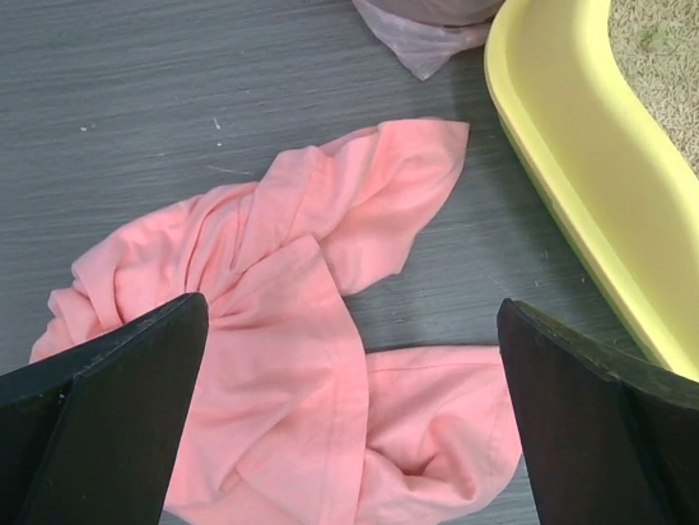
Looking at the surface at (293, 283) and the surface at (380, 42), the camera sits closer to the surface at (293, 283).
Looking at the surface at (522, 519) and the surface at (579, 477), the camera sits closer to the surface at (579, 477).
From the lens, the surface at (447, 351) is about 0.356m away.
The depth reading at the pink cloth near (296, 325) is 0.337m.
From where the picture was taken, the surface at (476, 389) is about 0.352m away.
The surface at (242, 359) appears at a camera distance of 0.329m.
